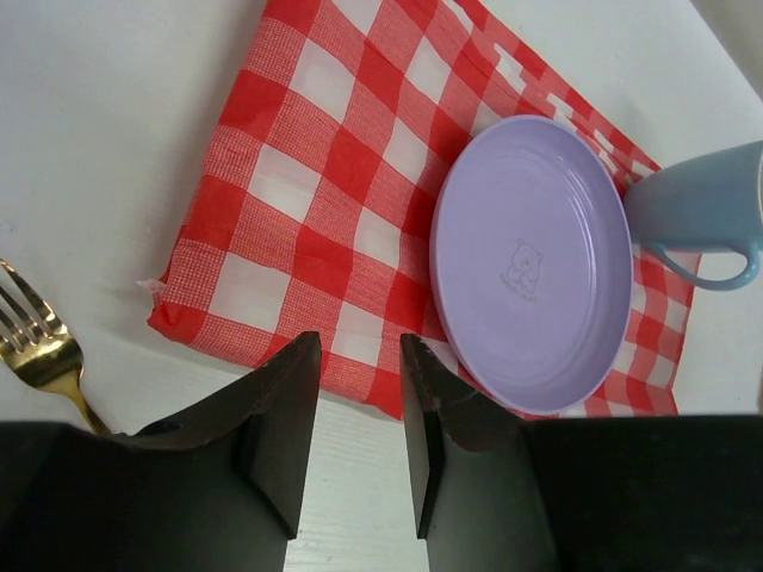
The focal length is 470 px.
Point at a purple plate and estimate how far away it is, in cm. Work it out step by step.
Location: (531, 255)
Edges: (531, 116), (531, 411)
Size in pixels = 411 - 116 = 295 px
Physical size: about 19.2 cm
Distance from the camera = focal length * physical size / size in pixels = 470 * 19.2 / 295 = 30.6 cm
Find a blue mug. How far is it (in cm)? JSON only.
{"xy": [700, 205], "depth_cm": 34.8}
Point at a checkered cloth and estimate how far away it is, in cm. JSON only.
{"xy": [359, 98], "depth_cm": 23.8}
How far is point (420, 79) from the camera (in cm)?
27.0
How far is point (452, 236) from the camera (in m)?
0.29
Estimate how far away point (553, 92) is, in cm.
35.4
